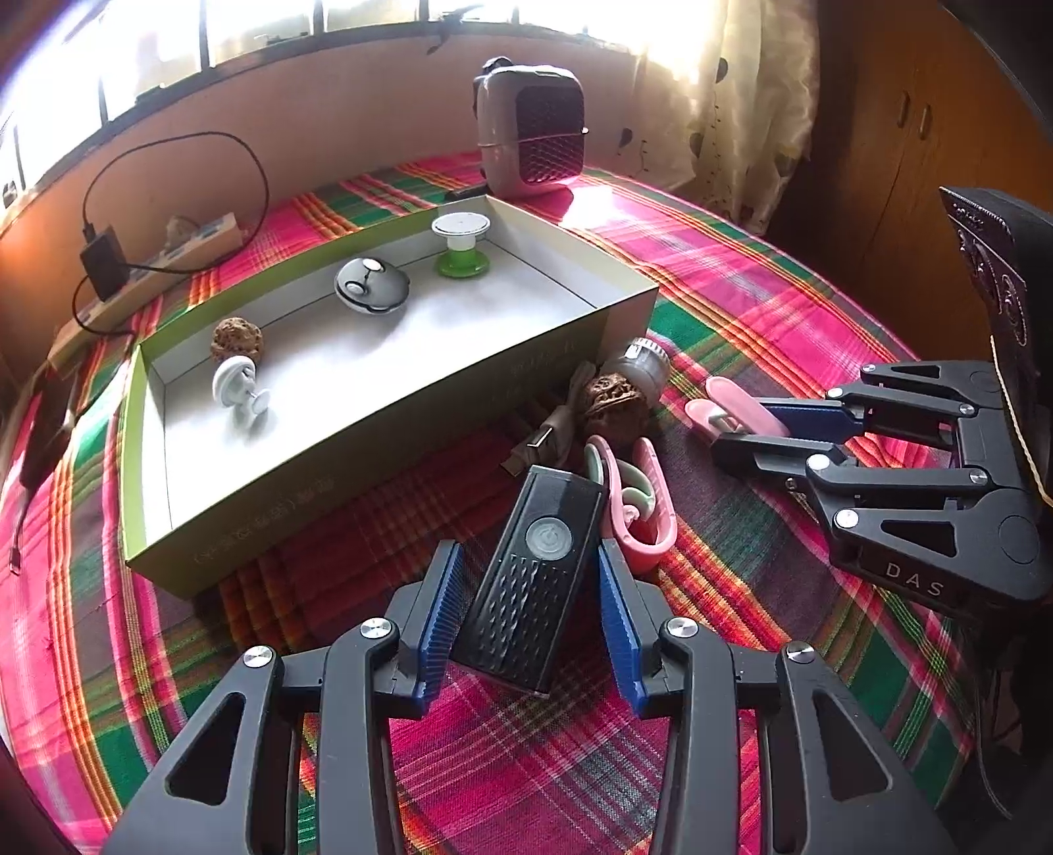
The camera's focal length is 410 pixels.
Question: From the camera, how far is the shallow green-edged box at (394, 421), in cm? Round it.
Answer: 12

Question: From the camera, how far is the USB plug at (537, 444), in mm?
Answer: 134

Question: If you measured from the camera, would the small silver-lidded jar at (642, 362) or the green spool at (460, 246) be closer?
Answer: small silver-lidded jar

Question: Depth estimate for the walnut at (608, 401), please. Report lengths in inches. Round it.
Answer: 6

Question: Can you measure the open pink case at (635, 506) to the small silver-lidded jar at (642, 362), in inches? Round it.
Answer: 2

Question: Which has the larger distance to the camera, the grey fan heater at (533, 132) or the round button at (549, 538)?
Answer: grey fan heater

